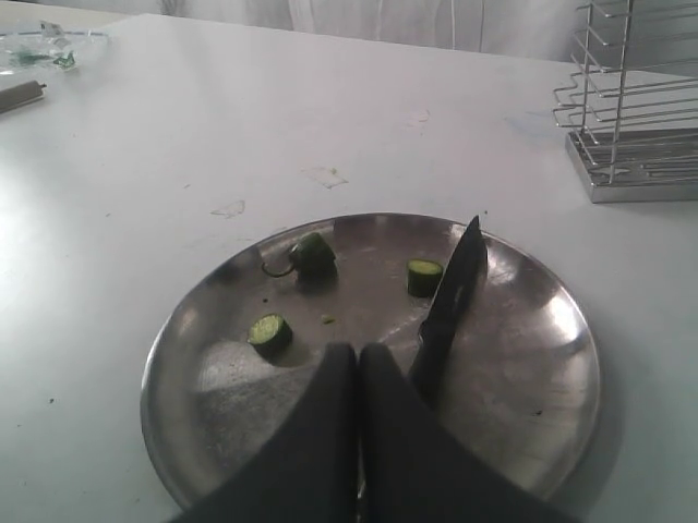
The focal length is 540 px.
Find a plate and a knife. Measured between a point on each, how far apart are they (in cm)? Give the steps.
Plate: pixel (540, 365), depth ≈ 32.0 cm
Knife: pixel (449, 296), depth ≈ 36.3 cm
Difference across the image ≈ 5.7 cm
Depth difference = 36.3 − 32.0 = 4.3 cm
Distance = √(difference across the image² + depth difference²) = √(5.7² + 4.3²) = 7.1 cm
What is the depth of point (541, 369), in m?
0.317
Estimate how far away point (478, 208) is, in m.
0.486
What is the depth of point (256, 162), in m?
0.595
